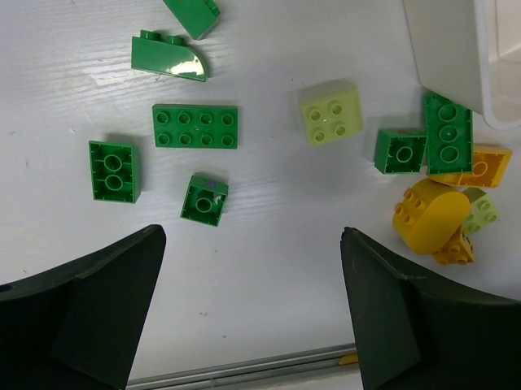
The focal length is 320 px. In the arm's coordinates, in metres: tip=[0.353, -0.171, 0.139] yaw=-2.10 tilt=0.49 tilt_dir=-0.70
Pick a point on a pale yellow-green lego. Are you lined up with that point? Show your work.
Pale yellow-green lego: pixel (331, 112)
Where the gripper would land: (240, 159)
Error right in the image ≈ 0.065 m
Error up in the image ≈ 0.041 m
Image right, in the arm's axes = (cos(yaw), sin(yaw)) = (cos(-2.10), sin(-2.10)) = (-0.505, -0.863)
Image up, in the arm's axes = (-sin(yaw), cos(yaw)) = (0.863, -0.505)
Move = error right · image right + error up · image up = 0.065 · (-0.505, -0.863) + 0.041 · (0.863, -0.505) = (0.003, -0.077) m
Target = tip + move = (0.353, -0.171) + (0.003, -0.077) = (0.356, -0.248) m
Length of the move = √(0.003² + (-0.077)²) = 0.077 m
Lined up (within 0.02 m)? 0.077 ≥ 0.02, so no
